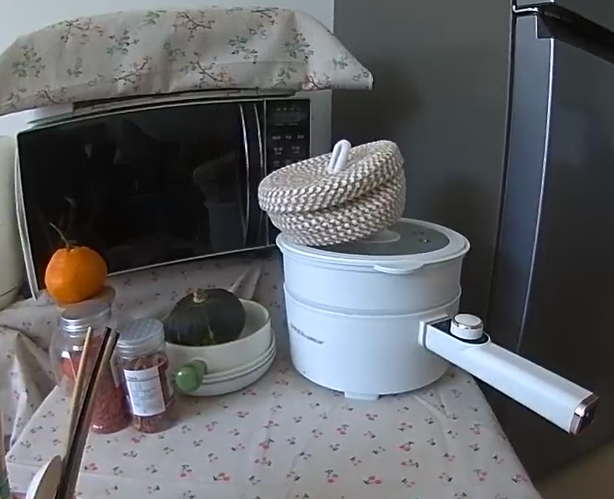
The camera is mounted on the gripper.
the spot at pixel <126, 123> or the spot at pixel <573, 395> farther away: The spot at pixel <126, 123>.
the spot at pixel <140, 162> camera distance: 26.6 inches.
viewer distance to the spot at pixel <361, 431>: 19.6 inches.
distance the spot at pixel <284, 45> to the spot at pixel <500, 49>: 12.0 inches.
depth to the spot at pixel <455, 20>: 26.6 inches.
